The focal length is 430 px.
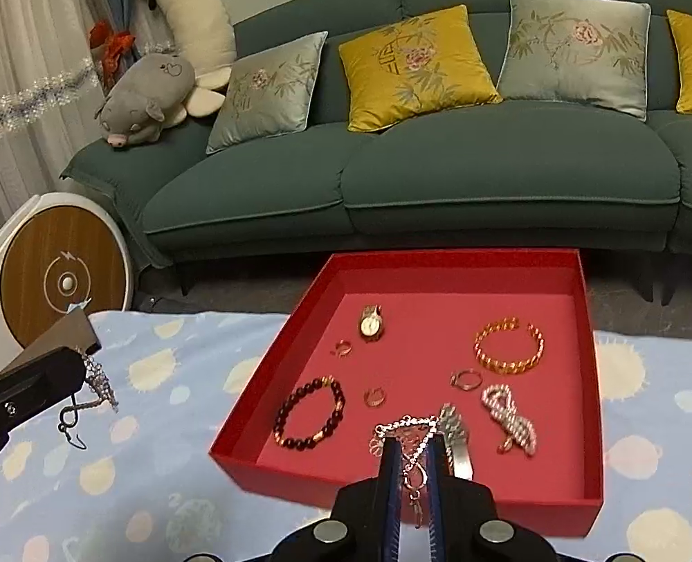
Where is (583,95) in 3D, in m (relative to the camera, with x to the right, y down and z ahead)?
(0.587, -0.510, 0.911)

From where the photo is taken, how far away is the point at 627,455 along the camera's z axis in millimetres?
213

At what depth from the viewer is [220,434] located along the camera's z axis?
26.8cm

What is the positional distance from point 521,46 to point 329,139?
23.48 inches

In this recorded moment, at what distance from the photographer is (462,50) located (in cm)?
106.5

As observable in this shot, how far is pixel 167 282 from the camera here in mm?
1576

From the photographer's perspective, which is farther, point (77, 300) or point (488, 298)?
point (77, 300)

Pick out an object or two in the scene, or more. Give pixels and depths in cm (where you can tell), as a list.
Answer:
- dark bead bracelet (311, 412)
- dangling silver earring (98, 391)
- gold bangle (510, 346)
- silver watch band (458, 436)
- red tray (591, 387): 22.8 cm
- gold watch (371, 323): 37.9 cm

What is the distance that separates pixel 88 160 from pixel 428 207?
1.144m

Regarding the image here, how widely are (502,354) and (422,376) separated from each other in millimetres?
67

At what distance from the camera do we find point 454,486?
0.088 meters

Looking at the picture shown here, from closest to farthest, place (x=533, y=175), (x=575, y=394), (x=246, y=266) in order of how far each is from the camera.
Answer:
(x=575, y=394) → (x=533, y=175) → (x=246, y=266)

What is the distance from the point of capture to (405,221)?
2.892 feet

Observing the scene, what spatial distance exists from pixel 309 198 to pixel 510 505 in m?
0.850

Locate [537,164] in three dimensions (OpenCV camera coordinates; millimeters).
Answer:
(356, -234, 739)

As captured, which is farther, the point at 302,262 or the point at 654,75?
the point at 302,262

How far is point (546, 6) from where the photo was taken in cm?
92.6

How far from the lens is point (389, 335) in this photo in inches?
15.03
